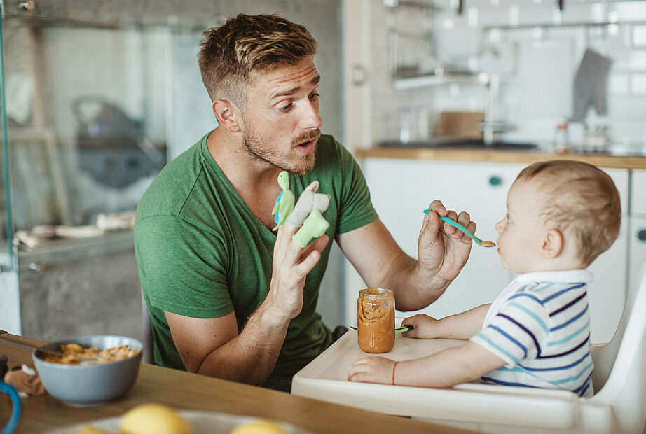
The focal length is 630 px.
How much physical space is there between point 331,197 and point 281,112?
275 mm

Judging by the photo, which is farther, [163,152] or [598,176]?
[163,152]

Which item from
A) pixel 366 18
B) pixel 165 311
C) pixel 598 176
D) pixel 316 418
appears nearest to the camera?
pixel 316 418

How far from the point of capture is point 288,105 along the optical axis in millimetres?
1432

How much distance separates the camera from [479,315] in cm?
118

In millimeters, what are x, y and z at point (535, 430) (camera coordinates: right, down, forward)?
(300, 302, 896)

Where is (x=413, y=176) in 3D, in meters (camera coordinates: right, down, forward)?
(0.43, -0.20, 3.03)

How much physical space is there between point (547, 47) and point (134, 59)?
2266 millimetres

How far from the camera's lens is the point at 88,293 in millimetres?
2223

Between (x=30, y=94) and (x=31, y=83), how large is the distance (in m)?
0.04

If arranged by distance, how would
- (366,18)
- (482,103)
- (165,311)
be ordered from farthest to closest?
(482,103), (366,18), (165,311)

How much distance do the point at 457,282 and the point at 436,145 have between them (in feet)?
2.61

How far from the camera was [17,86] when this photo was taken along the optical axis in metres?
2.04

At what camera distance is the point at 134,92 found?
2467 mm

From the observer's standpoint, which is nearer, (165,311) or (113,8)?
(165,311)

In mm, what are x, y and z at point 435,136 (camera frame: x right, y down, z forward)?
(679, -484, 3826)

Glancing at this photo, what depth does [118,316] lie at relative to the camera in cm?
234

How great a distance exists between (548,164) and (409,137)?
8.37 feet

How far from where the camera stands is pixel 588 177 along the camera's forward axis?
3.33ft

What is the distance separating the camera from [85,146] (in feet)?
7.60

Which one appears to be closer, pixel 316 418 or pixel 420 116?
pixel 316 418

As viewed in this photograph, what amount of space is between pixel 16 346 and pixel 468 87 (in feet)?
10.8

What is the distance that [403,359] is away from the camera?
3.57ft
